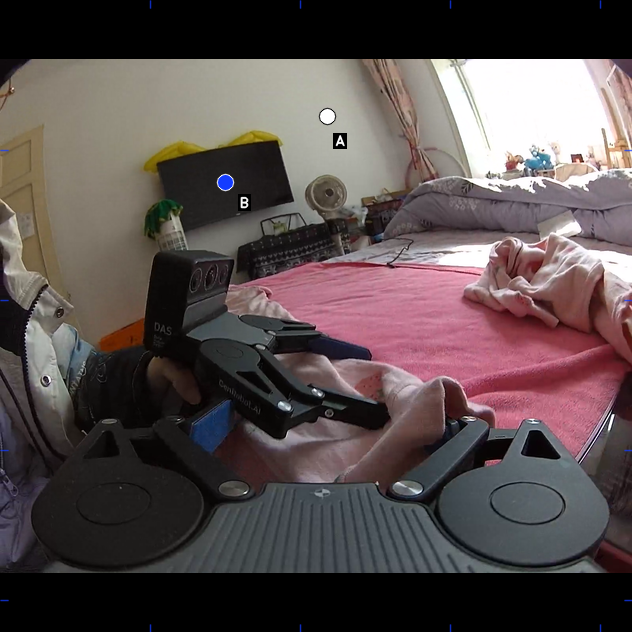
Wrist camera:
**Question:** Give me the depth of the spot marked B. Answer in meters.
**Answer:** 1.70

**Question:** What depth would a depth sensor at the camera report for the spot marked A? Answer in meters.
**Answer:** 2.14

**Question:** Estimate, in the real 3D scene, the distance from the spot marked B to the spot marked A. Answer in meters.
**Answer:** 1.24

